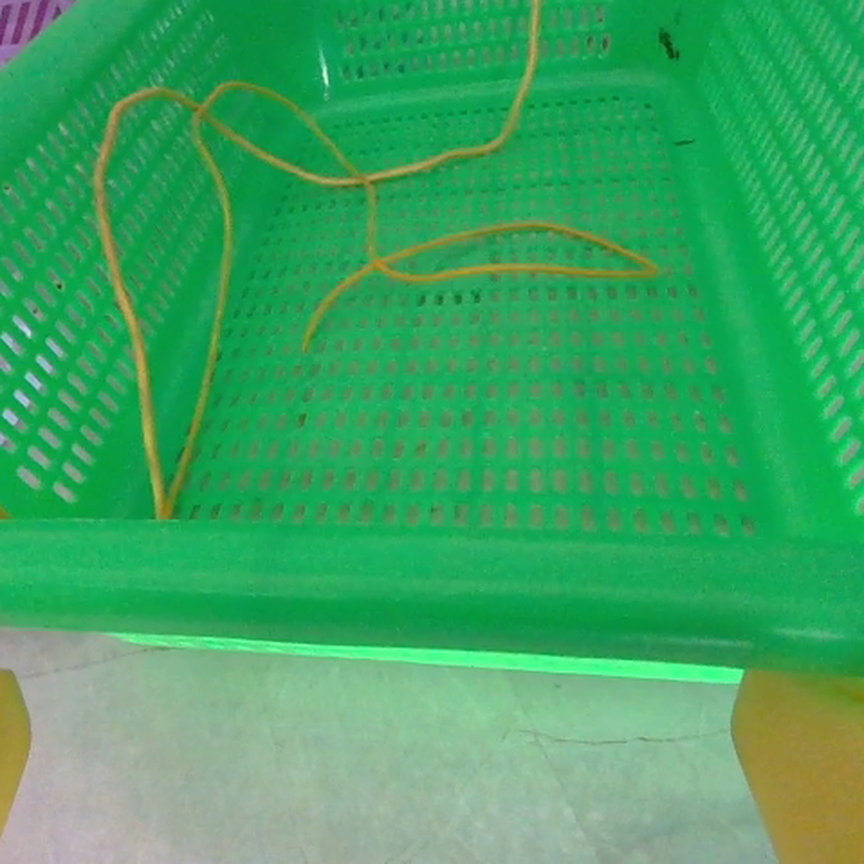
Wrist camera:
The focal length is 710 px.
distance, fingertips to the green basket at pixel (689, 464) ... 13.6 cm
